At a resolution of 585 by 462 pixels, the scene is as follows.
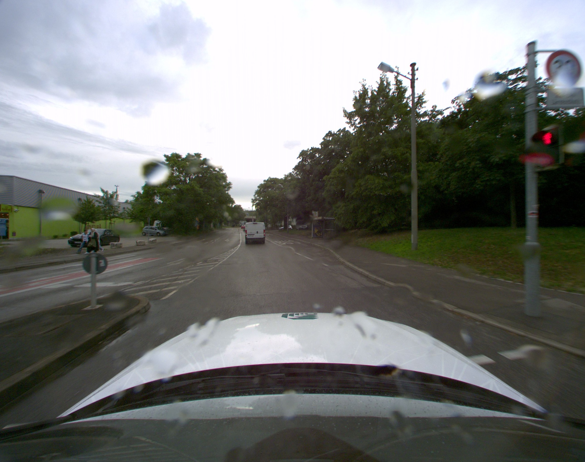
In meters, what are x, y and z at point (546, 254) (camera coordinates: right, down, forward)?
(7.37, 0.71, 6.45)

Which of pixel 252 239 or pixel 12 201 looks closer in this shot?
pixel 252 239

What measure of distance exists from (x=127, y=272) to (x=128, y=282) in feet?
7.21

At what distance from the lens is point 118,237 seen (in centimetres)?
2092

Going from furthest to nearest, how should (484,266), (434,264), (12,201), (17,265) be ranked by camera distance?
(12,201) > (17,265) > (434,264) > (484,266)

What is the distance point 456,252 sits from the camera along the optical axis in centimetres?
895

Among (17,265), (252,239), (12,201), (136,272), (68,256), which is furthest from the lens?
(12,201)

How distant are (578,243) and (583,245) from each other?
28 cm

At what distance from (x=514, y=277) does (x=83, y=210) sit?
142 ft

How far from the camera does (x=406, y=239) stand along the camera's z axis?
13922 mm

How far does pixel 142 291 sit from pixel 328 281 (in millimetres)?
5163

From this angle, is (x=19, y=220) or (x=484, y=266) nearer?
(x=484, y=266)

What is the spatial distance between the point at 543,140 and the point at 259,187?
50.4 metres

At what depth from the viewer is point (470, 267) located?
7063mm

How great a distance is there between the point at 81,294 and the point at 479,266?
1178 centimetres

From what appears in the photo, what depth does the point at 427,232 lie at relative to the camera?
557 inches

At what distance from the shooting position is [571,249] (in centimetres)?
637

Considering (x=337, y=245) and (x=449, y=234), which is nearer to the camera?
(x=449, y=234)

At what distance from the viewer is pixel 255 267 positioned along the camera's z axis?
30.1ft

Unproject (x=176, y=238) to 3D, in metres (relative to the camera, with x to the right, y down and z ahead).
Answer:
(-16.71, 1.22, 30.49)

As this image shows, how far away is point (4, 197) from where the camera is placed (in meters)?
25.9

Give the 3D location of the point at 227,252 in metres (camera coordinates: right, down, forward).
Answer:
(-4.88, 1.60, 15.49)

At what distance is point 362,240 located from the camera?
1891cm
